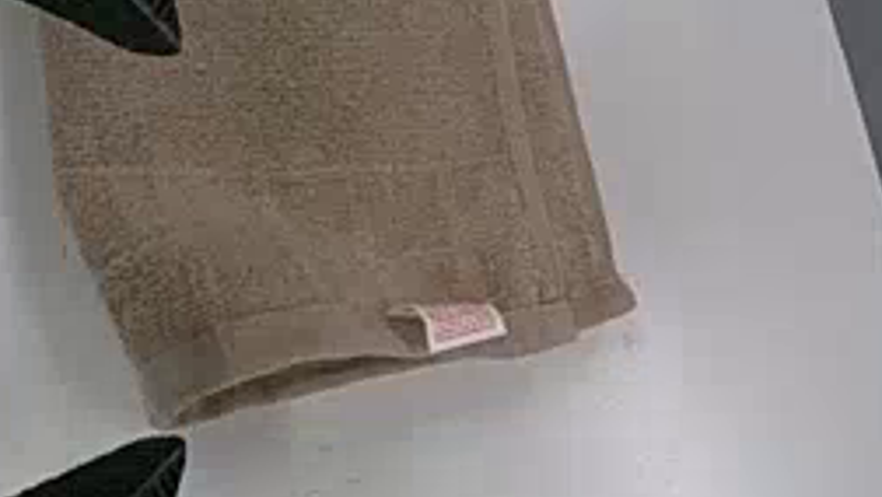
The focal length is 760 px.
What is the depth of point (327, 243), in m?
0.238
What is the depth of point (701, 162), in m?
0.314
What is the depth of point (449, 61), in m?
0.271
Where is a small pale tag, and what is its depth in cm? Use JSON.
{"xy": [463, 323], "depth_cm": 22.8}
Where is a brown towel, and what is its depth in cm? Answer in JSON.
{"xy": [327, 173], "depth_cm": 24.4}
